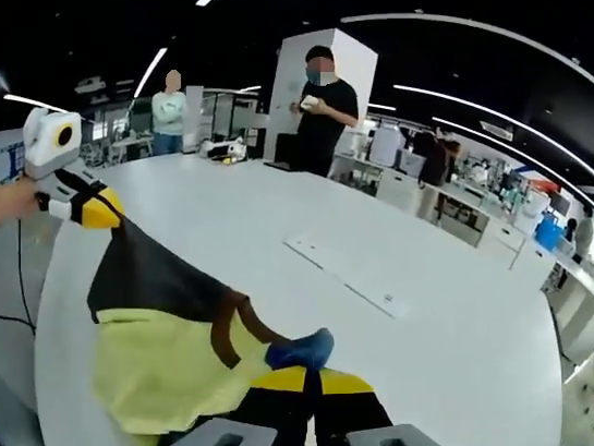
Is the bench at column 452, row 357 more than 0.56 m from where the picture was taken?
=> No.
How far away from the viewer does the strip at column 346, row 276 sit? Measure in metres. Just the number.
=> 0.42
Compute the norm of the vector from the bench at column 452, row 357 to point column 383, row 112. Measure in metres. Just the number.
=> 6.04
Please tell me the depth of point column 463, row 147 as seen from the camera. Measure in metres. Just the number.
=> 4.16
Pick the nearer of point column 268, row 103 and point column 330, row 88.
=> point column 330, row 88
Which of point column 305, row 328 and point column 346, row 387 is at the greater distance from the camera?
=> point column 305, row 328
How far is it from point column 305, row 328 over to the strip at column 346, row 276? Measure in metres. Just the number.
=> 0.16
Of point column 320, row 131 and point column 383, row 112, which sits deeper in the scene?
=> point column 383, row 112
